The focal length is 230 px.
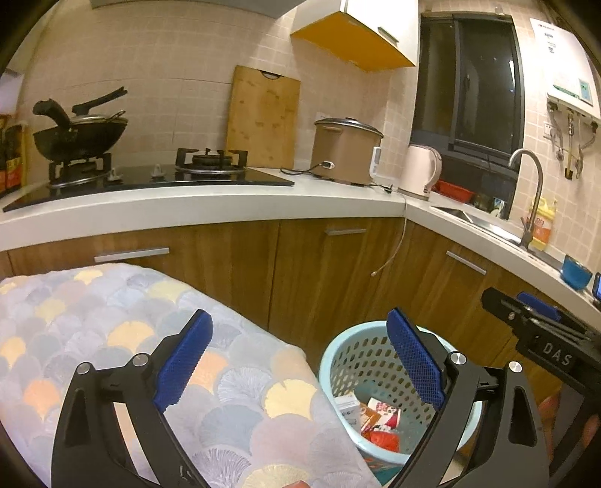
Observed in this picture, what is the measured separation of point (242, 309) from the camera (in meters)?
0.520

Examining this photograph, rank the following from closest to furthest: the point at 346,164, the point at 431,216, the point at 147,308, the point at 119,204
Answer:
the point at 147,308
the point at 119,204
the point at 431,216
the point at 346,164

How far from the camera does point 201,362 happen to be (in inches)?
7.72

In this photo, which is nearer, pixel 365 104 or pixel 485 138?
pixel 485 138

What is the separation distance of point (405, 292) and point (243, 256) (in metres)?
0.571

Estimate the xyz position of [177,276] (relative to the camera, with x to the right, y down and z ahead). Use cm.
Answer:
(-23.2, 5.3, 39.1)

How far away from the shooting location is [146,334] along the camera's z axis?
20.3 cm

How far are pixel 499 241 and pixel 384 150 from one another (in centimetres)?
82.3

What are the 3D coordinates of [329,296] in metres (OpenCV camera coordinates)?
(0.086, 0.145, 0.689)

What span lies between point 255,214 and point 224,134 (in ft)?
2.043

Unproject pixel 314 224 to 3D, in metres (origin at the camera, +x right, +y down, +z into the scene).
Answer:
(0.032, -0.056, 0.531)

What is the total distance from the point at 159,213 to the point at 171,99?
0.667m

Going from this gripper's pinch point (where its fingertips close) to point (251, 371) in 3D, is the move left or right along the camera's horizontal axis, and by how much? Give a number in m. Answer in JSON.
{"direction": "left", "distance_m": 0.049}

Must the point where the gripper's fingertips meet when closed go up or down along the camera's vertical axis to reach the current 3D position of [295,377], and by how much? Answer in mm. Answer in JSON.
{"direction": "down", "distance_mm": 95}

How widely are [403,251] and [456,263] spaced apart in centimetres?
19.6

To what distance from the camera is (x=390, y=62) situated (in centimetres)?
82.6

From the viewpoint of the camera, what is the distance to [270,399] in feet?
0.586

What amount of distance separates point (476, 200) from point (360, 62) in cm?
97.5

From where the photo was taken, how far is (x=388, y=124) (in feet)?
3.437

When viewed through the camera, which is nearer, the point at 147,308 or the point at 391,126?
the point at 147,308

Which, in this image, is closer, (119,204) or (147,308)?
(147,308)

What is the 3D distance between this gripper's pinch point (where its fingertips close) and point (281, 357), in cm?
13.2

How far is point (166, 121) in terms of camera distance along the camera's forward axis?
2.219 feet

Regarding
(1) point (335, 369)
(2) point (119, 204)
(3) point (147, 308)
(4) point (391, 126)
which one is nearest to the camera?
(3) point (147, 308)

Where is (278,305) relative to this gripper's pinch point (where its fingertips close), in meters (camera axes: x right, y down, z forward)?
(-0.058, 0.112, 0.450)

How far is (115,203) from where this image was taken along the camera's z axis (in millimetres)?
264

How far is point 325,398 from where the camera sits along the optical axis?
0.196 metres
